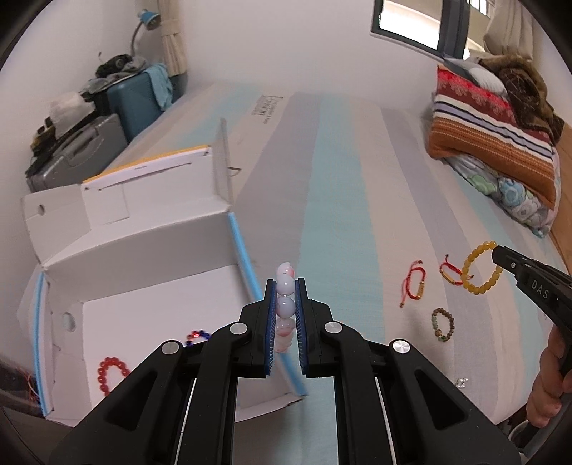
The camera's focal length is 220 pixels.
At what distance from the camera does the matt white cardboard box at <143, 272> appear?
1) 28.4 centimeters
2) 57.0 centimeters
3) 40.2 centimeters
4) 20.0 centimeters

1

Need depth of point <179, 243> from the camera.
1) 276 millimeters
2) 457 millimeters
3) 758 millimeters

1

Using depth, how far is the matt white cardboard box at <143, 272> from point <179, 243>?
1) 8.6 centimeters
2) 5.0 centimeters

1

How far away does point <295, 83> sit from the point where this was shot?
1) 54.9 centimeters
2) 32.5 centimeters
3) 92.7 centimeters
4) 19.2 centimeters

3

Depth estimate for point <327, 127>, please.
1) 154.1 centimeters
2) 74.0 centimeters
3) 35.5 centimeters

2

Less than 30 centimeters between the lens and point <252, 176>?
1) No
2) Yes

1

